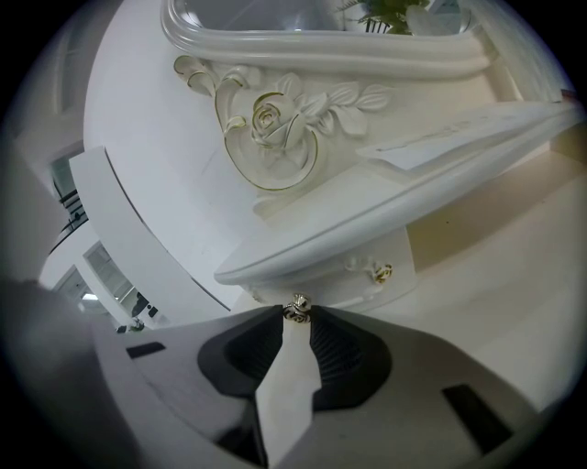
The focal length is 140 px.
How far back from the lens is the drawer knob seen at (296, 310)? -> around 10.6 centimeters
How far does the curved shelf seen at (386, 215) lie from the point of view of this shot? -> around 4.5 centimeters
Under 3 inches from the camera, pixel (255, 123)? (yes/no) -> no
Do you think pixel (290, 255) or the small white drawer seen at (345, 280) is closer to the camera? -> pixel (290, 255)
